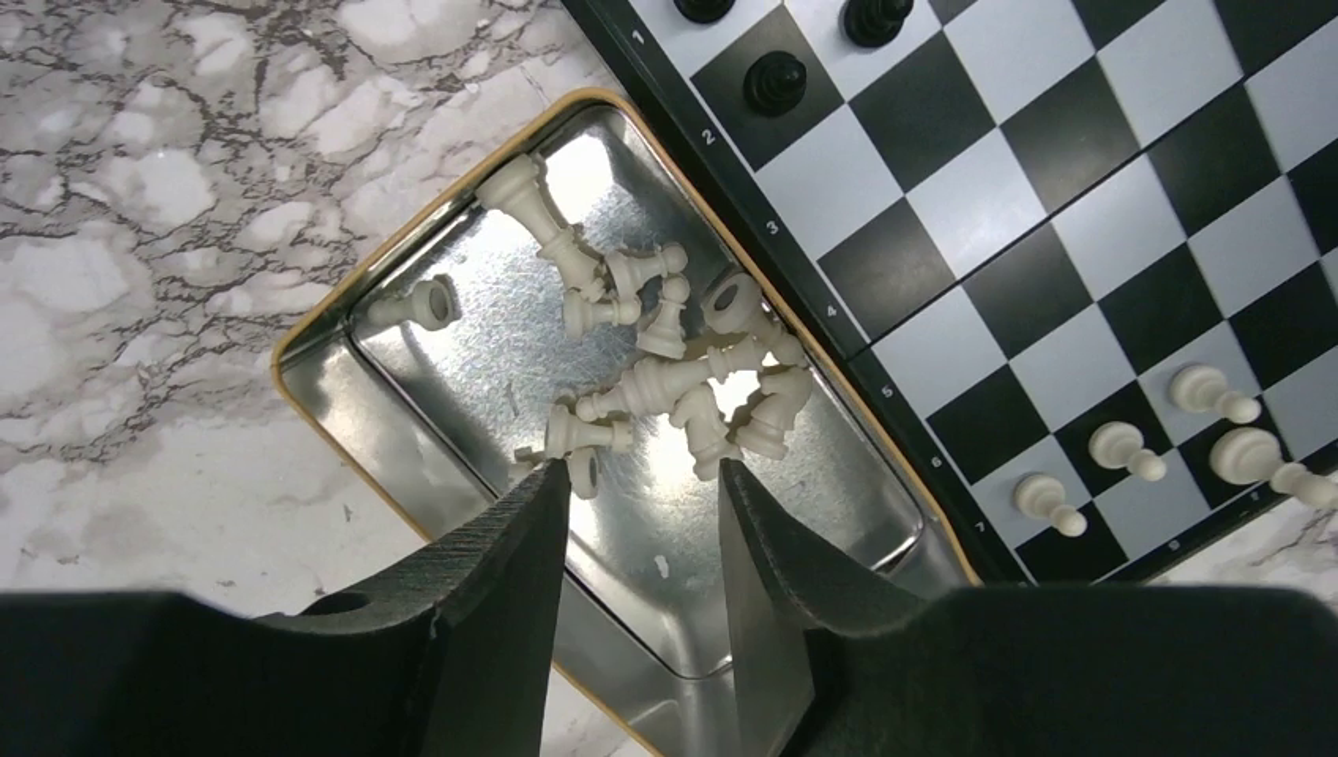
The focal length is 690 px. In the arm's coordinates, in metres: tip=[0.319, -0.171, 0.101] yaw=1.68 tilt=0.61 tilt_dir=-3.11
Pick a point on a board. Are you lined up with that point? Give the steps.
Board: pixel (1034, 196)
Where the gripper would land if lowered straight down: (639, 393)
Offset right in the picture ≈ 0.117 m
Offset up in the picture ≈ 0.059 m
Picture right, in the arm's axes = (cos(yaw), sin(yaw)) = (cos(1.68), sin(1.68)) = (-0.109, 0.994)
Picture up, in the arm's axes = (-sin(yaw), cos(yaw)) = (-0.994, -0.109)
Move = offset right × picture right + offset up × picture up = 0.117 × (-0.109, 0.994) + 0.059 × (-0.994, -0.109) = (-0.071, 0.110) m
Goal = tip + move = (0.319, -0.171) + (-0.071, 0.110) = (0.248, -0.061) m
Distance to move = √((-0.071)² + 0.110²) = 0.131 m
Lined up (within 0.02 m)? 0.131 ≥ 0.02, so no
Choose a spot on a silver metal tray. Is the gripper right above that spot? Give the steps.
Silver metal tray: pixel (425, 401)
Where the gripper would land if lowered straight down: (639, 393)
Offset right in the picture ≈ -0.071 m
Offset up in the picture ≈ -0.006 m
Picture right, in the arm's axes = (cos(yaw), sin(yaw)) = (cos(1.68), sin(1.68)) = (-0.109, 0.994)
Picture up, in the arm's axes = (-sin(yaw), cos(yaw)) = (-0.994, -0.109)
Move = offset right × picture right + offset up × picture up = -0.071 × (-0.109, 0.994) + (-0.006) × (-0.994, -0.109) = (0.014, -0.070) m
Goal = tip + move = (0.319, -0.171) + (0.014, -0.070) = (0.333, -0.241) m
Distance to move = √(0.014² + (-0.070)²) = 0.071 m
Lined up (within 0.02 m)? 0.071 ≥ 0.02, so no
